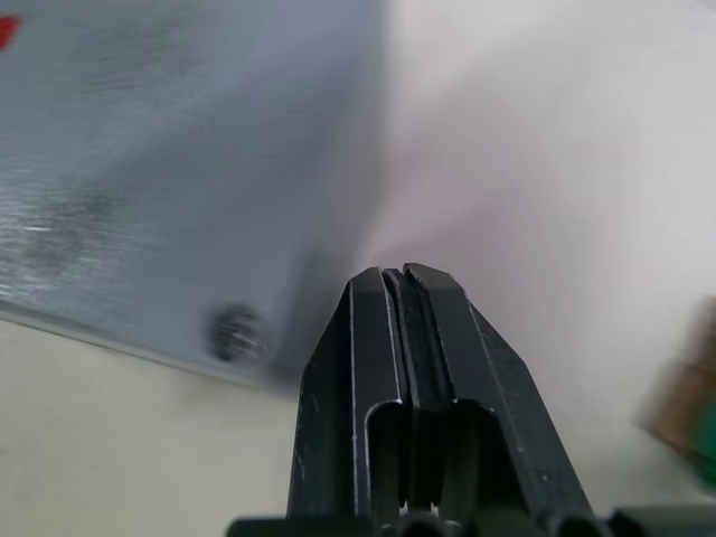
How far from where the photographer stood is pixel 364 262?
0.108 m

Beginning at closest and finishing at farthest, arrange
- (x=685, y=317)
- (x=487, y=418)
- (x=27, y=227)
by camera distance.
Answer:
(x=487, y=418) < (x=27, y=227) < (x=685, y=317)

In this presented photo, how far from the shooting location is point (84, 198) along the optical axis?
0.085m

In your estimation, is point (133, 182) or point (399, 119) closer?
point (133, 182)

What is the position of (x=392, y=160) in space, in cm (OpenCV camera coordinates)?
(1.0, -3.0, 12.5)

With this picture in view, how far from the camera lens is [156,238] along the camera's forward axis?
3.36 inches

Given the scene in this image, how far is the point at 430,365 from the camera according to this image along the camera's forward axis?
6.4 cm

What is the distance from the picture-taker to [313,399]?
0.062 m

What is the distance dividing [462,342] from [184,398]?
6.4 cm

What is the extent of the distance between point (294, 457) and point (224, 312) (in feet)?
0.128

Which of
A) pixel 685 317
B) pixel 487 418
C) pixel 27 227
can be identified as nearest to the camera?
pixel 487 418

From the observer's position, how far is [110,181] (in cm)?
8.7

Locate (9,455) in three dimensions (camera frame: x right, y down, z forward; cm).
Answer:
(-8.5, 4.6, 10.4)

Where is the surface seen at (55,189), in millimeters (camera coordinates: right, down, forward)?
(-60, -15, 86)

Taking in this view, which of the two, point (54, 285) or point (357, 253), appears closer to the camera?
point (54, 285)

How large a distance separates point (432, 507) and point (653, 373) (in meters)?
0.071

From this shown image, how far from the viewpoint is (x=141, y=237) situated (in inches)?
3.35

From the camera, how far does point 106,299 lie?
8.6 cm

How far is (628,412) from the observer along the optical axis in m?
0.101

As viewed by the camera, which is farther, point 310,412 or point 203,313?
point 203,313

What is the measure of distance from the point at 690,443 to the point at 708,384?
0.014 metres

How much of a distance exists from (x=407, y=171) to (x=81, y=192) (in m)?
0.080

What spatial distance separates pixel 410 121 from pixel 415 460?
99 millimetres
